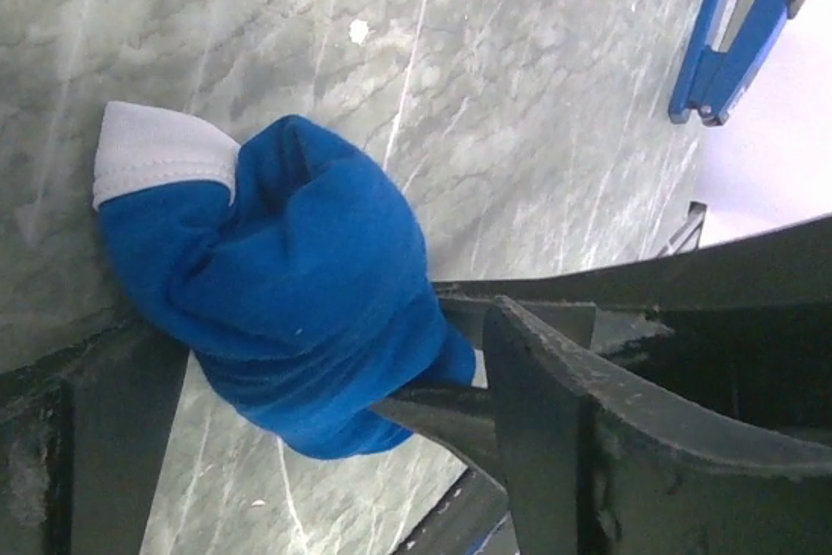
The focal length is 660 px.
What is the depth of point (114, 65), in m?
0.124
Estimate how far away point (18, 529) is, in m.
0.078
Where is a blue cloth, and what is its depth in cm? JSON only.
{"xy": [279, 279], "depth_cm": 11.4}
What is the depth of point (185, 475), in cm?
17.1
